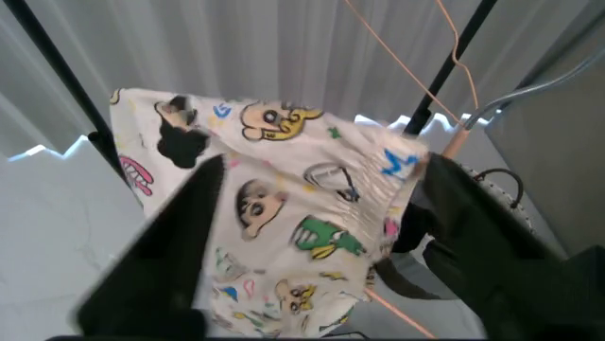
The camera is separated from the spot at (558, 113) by 139.8cm.
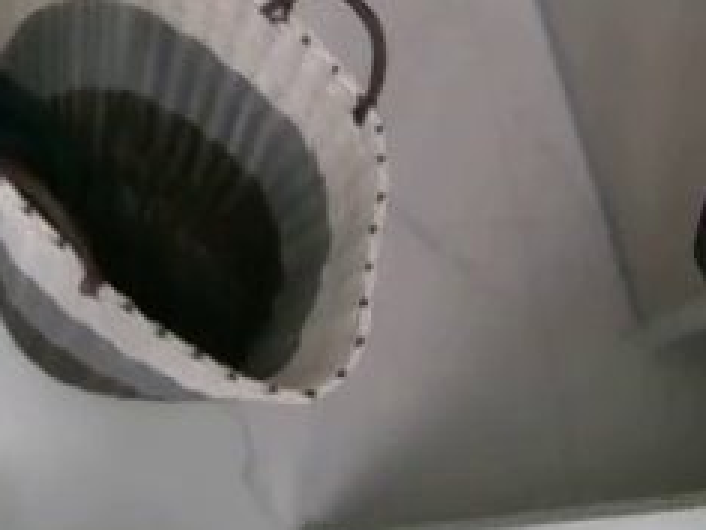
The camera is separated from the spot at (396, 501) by 127.2cm.
